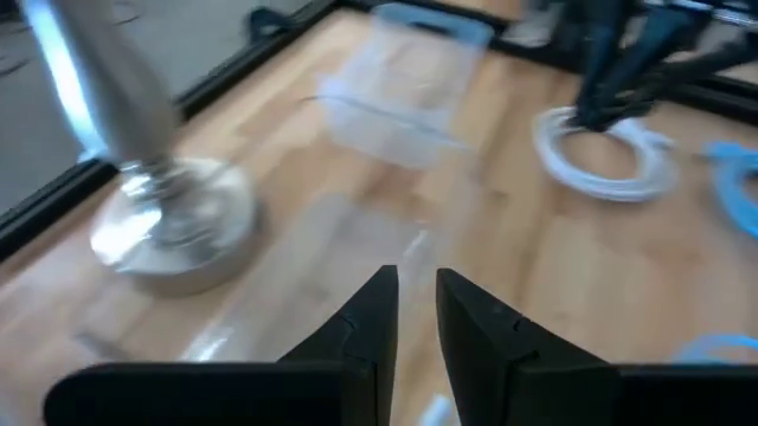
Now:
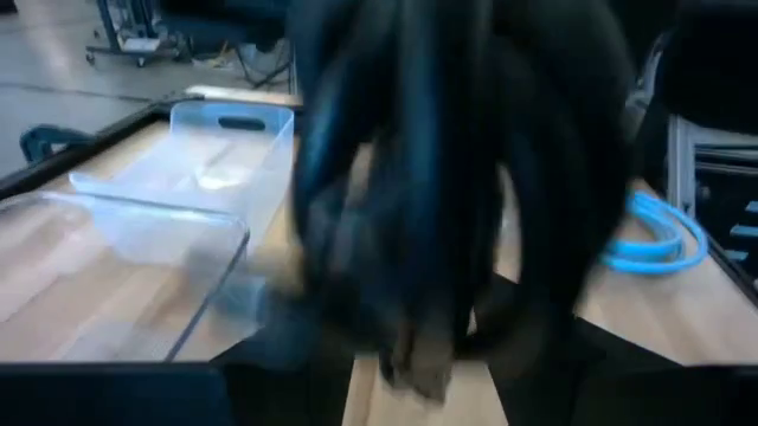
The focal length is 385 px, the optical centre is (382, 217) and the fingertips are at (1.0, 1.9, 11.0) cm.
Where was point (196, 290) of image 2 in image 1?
[393, 181]
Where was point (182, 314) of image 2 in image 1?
[390, 200]
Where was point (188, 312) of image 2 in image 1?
[396, 201]
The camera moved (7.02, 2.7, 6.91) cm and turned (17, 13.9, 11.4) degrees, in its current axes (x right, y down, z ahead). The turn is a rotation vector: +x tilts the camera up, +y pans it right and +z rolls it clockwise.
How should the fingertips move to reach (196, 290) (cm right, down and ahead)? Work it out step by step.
In image 1: (393, 181)
Lens distortion: small
Corrected for the turn = (393, 181) rotated by (-17, -13.9, -11.4) degrees = (302, 305)
Parallax in x = 302 - 196 = 106 px
Pixels from centre = 302 - 382 = -80 px
Depth = (focal length * move right - pixels from centre * move ahead) / parallax = (385 * 7.02 - (-80) * 6.91) / 106 = (2702.7 - (-552.8)) / 106 = 3255.5 / 106 = 30.7 cm
Right of the camera ≈ -15.0 cm
Down from the camera ≈ 5.9 cm
Offset = (right, down, depth) - fingertips = (-15.0, 5.9, 30.7) - (1.0, 1.9, 11.0) = (-16.0, 4.0, 19.7) cm
Is that point where the fingertips would close? no
